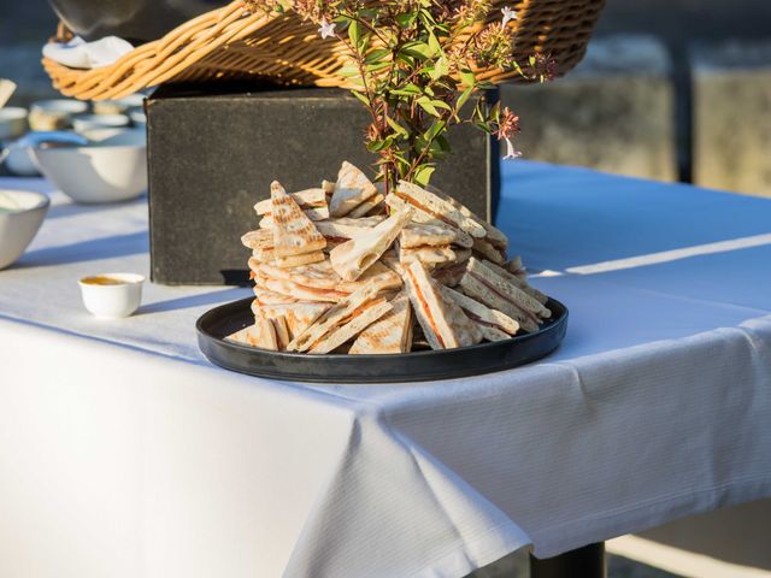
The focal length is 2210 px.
Input: Would you say the white ceramic bowl at (99, 166) is behind the black round tray at (369, 363), depth-wise, from the camera's view?
Output: yep
Input: Depth of the white cup at (112, 294) from the viewer?
Output: roughly 2.34 metres
Input: For the toasted sandwich triangle at (292, 225) and the dark grey box at (257, 153), whose distance to the camera is larger?
Output: the dark grey box
Input: What is the depth value of the white napkin at (87, 52)?
Output: roughly 2.65 metres
